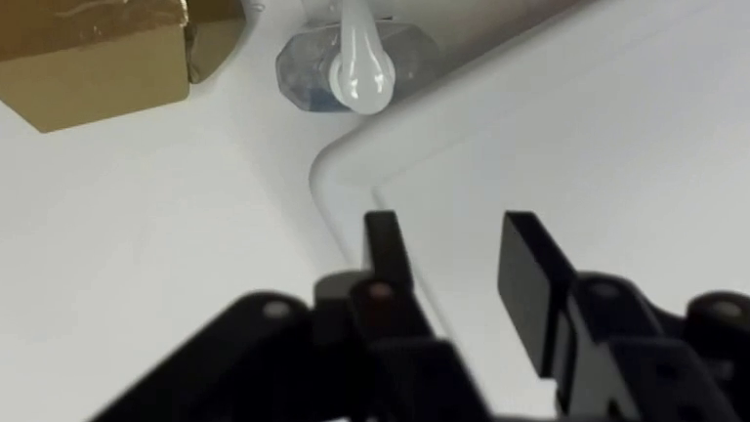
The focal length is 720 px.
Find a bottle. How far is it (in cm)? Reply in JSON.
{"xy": [362, 65], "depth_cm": 25.0}
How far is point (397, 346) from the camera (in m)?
0.103
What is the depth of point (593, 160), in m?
0.311
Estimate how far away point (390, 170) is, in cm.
31.0
